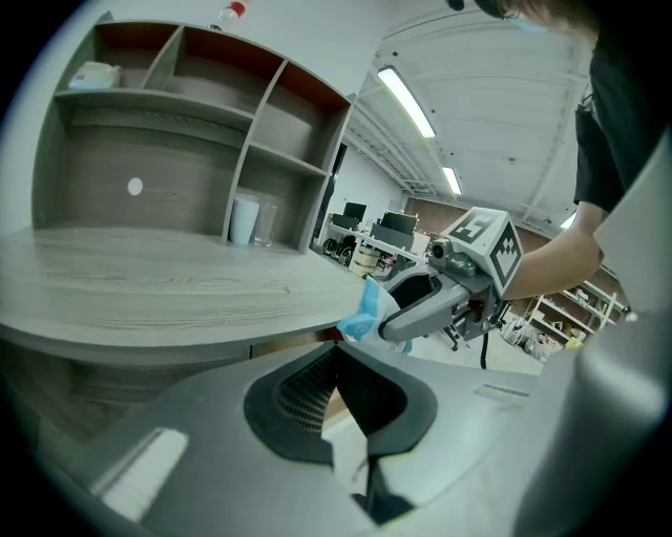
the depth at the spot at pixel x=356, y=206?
324 centimetres
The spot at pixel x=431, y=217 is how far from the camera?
417 centimetres
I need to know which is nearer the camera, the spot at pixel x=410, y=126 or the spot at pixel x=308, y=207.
the spot at pixel x=308, y=207
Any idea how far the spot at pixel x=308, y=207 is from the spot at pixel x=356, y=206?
294 centimetres
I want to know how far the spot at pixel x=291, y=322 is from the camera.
20 centimetres
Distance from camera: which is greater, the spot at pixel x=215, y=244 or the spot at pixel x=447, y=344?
the spot at pixel x=447, y=344
